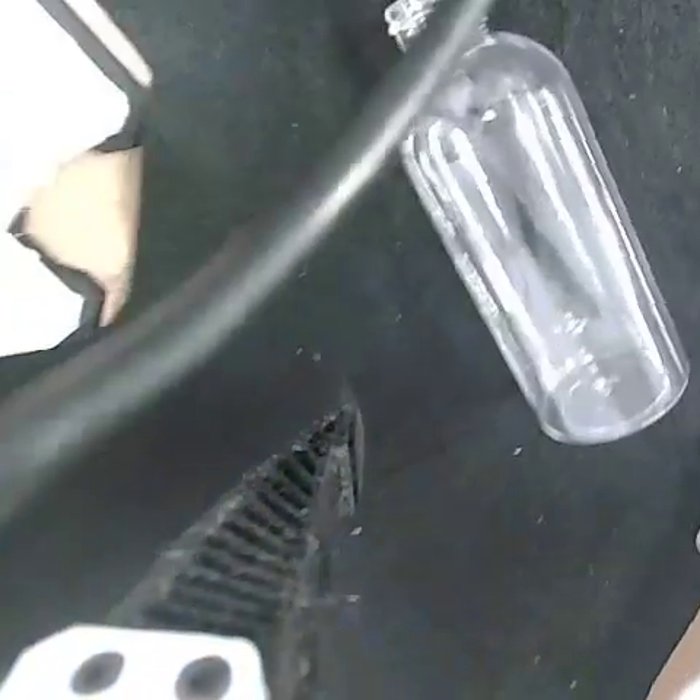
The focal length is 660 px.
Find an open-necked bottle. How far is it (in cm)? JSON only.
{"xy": [549, 248], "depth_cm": 18.5}
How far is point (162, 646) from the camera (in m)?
0.08
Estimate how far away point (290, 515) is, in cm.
10.3
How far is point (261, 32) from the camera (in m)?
0.16
